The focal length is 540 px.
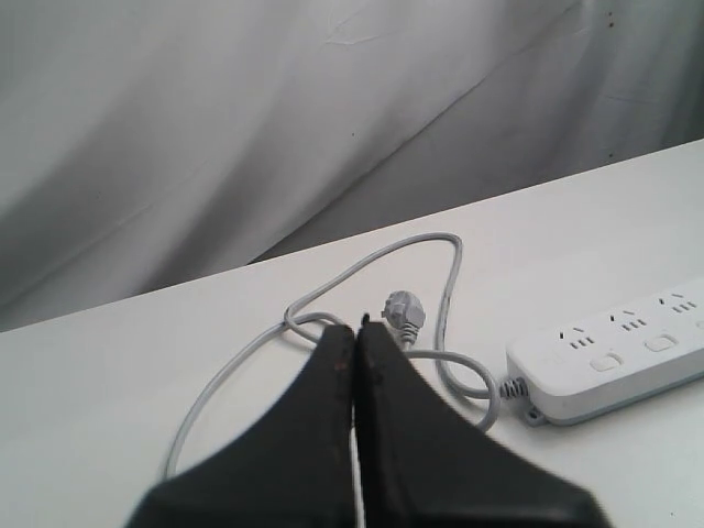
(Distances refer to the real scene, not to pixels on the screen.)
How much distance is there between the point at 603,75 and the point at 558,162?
0.573 ft

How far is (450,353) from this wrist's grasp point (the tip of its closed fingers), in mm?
304

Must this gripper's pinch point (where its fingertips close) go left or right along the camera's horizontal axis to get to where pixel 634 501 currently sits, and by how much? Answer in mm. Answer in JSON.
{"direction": "right", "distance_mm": 154}

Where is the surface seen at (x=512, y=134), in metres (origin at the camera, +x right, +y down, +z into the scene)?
(0.306, -0.198, 1.026)

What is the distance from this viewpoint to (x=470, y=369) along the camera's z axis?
421 mm

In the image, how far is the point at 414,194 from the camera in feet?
3.36

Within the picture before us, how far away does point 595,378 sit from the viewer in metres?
0.35

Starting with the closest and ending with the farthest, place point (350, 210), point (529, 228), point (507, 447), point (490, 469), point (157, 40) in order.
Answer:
point (490, 469)
point (507, 447)
point (529, 228)
point (157, 40)
point (350, 210)

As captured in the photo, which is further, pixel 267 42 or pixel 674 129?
pixel 674 129

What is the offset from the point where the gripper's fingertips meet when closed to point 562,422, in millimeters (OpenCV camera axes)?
(139, 89, 241)

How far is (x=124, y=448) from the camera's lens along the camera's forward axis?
446 mm

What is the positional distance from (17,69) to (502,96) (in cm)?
78.4

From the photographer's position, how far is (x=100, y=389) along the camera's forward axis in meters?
0.53

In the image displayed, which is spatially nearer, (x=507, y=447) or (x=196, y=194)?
(x=507, y=447)

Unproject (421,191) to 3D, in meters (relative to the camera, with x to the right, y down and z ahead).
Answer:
(0.136, -0.090, 1.026)

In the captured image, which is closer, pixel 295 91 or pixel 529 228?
pixel 529 228

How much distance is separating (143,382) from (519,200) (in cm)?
49.0

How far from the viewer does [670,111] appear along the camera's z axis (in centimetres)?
108.2

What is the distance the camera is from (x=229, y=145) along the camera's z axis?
2.941 feet

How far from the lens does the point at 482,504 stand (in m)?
0.05

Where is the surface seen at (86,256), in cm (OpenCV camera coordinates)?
(-43.9, 2.9, 90.9)

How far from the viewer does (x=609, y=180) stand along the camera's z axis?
0.69 m

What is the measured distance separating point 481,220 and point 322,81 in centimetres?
38.8

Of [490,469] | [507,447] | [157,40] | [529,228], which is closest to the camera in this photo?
[490,469]

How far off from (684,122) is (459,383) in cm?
97.3

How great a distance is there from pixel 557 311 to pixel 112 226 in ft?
2.36

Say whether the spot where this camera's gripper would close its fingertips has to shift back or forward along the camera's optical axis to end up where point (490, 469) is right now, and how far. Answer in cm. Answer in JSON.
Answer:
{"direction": "back", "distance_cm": 5.7}
